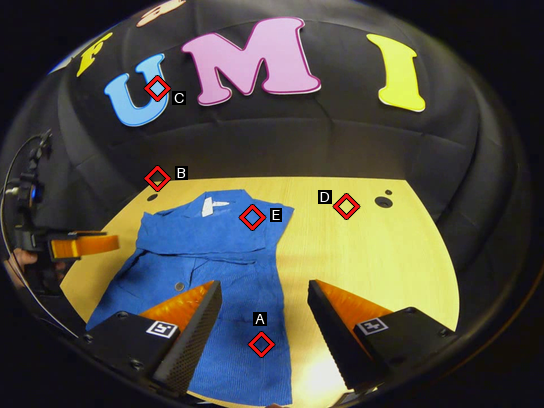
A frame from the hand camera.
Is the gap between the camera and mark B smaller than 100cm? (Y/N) Y
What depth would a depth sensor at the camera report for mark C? 40.1cm
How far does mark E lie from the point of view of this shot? 46.8cm
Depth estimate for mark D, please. 48.2cm
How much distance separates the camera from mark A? 19.8cm
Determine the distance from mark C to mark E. 59.3cm
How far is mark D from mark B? 83.0cm
